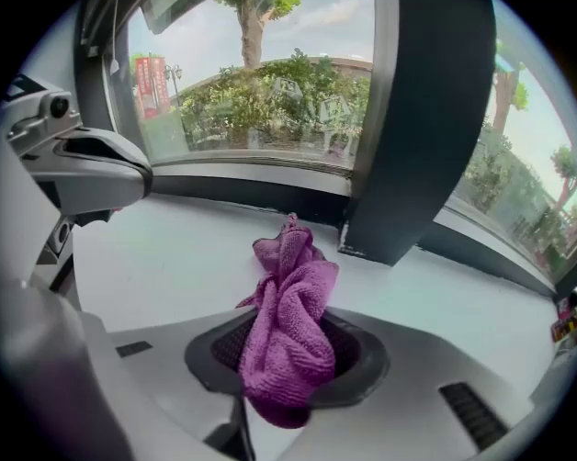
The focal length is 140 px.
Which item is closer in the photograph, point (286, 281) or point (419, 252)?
point (286, 281)

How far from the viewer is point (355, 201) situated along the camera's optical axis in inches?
4.91

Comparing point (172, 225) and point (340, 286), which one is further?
point (172, 225)

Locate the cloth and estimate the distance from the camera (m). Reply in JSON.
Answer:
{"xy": [288, 331], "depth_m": 0.069}

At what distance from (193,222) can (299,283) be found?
0.665 ft

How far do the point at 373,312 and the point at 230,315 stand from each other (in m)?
0.127

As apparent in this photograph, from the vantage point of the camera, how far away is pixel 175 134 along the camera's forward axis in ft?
0.888

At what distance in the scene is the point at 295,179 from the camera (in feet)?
0.609

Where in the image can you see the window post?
[418, 123]

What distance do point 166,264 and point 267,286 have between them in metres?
0.153

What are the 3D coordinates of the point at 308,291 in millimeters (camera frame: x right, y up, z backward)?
(13, -40, -85)

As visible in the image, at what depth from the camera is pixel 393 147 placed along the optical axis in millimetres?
73

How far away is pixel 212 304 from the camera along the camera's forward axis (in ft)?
0.388

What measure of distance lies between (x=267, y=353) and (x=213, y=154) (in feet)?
1.183

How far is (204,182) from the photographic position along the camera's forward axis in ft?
0.714

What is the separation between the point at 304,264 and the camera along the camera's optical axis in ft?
0.345

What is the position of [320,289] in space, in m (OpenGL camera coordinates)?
(0.021, -0.040, -0.087)

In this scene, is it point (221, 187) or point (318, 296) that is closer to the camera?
point (318, 296)

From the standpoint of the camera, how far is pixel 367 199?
0.105 metres
